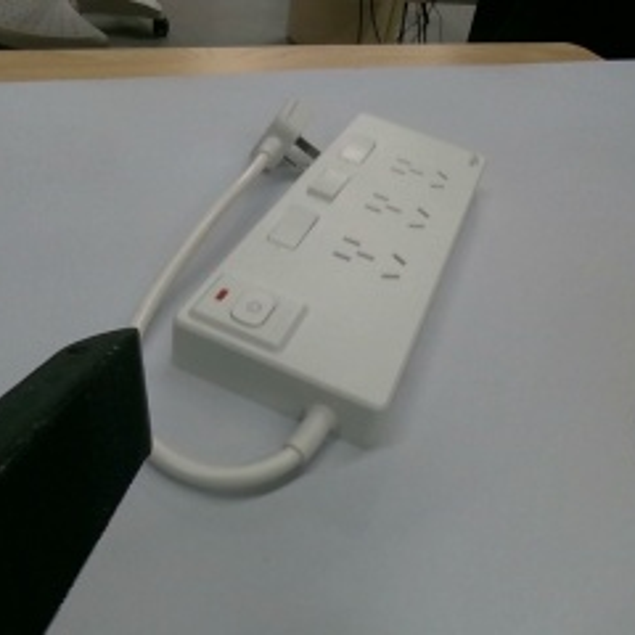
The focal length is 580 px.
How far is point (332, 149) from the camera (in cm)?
32.1
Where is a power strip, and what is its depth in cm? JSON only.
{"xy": [300, 324], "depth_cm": 22.1}
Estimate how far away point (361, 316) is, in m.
0.230
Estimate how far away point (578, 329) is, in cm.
29.2
